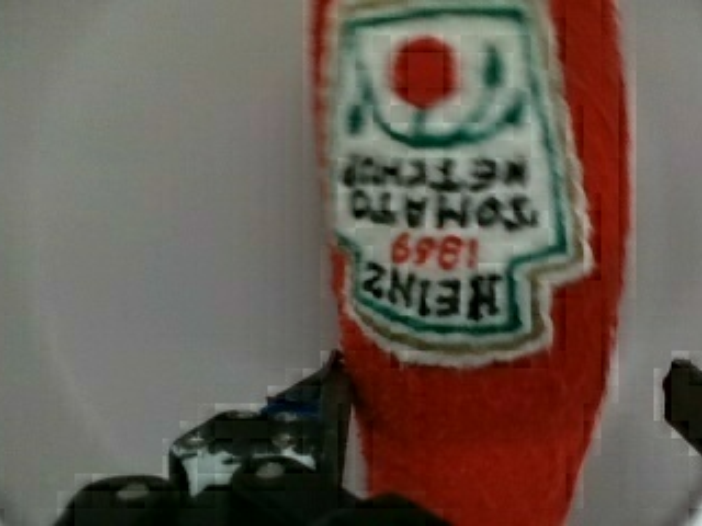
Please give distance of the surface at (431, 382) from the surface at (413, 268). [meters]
0.025 metres

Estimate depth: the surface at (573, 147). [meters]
0.134 metres

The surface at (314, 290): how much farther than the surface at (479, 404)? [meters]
0.035 metres

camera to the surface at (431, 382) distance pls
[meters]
0.143 metres

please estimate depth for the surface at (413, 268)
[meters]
0.139 metres

